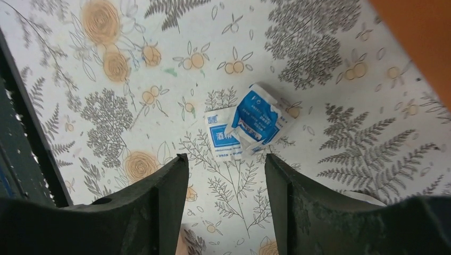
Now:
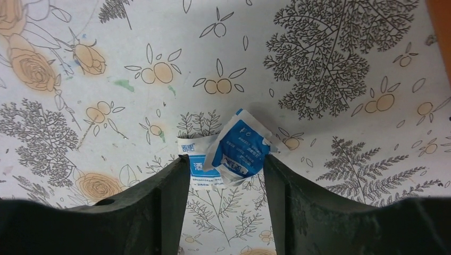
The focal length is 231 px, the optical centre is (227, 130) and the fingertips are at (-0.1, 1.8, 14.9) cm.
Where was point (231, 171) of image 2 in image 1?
[248, 136]
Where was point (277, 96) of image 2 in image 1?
[277, 72]
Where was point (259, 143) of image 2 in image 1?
[268, 111]
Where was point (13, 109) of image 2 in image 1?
[95, 97]
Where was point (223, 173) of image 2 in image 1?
[241, 139]
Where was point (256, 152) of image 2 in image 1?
[267, 120]
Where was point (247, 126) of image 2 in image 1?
[257, 95]
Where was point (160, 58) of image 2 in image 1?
[196, 50]
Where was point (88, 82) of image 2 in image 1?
[147, 72]
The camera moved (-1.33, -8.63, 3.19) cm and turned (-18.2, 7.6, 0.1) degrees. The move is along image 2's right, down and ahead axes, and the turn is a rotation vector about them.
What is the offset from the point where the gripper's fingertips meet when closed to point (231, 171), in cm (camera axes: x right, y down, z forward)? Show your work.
Same point in image 1: (248, 136)
Lens distortion: small
Corrected for the turn = (248, 136) rotated by (18.2, -7.6, -0.1) degrees = (217, 61)
Shift in y = 61 − 171 = -110 px
Pixels from centre = 61 − 130 = -69 px
Depth = (focal length × move down − pixels from centre × move ahead) / shift = (231 × (-8.63) − (-69) × 3.19) / (-110) = (-1993.53 − (-220.11)) / (-110) = -1773.42 / (-110) = 16.1 cm
Right of the camera = (x − centre x) × depth / focal length = (231 − 227) × 16.1 / 231 = 0.3 cm
Down from the camera = (y − centre y) × depth / focal length = (171 − 130) × 16.1 / 231 = 2.9 cm
Offset = (right, down, depth) − fingertips = (0.3, 2.9, 16.1) − (-0.1, 1.8, 14.9) = (0.4, 1.1, 1.2) cm
If I closed now, would that point be between the fingertips? maybe
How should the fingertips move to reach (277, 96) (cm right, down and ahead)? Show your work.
Same point in image 1: (277, 72)
Lens distortion: small
Corrected for the turn = (277, 72) rotated by (18.2, -7.6, -0.1) degrees = (250, -14)
Shift in y = -14 − 96 = -110 px
Pixels from centre = -14 − 130 = -144 px
Depth = (focal length × move down − pixels from centre × move ahead) / shift = (231 × (-8.63) − (-144) × 3.19) / (-110) = (-1993.53 − (-459.36)) / (-110) = -1534.17 / (-110) = 13.9 cm
Right of the camera = (x − centre x) × depth / focal length = (277 − 227) × 13.9 / 231 = 3.0 cm
Down from the camera = (y − centre y) × depth / focal length = (96 − 130) × 13.9 / 231 = -2.0 cm
Offset = (right, down, depth) − fingertips = (3.0, -2.0, 13.9) − (-0.1, 1.8, 14.9) = (3.1, -3.8, -1.0) cm
If I closed now, would that point be between the fingertips? no
